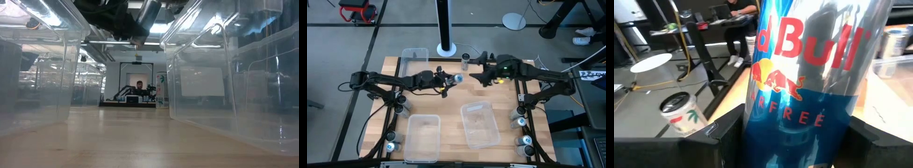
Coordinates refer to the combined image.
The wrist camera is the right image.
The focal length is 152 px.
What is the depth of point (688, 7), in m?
2.997
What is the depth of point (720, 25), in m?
1.869
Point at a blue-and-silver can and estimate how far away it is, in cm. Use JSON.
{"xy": [810, 70], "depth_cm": 5.9}
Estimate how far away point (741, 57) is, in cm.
263.9
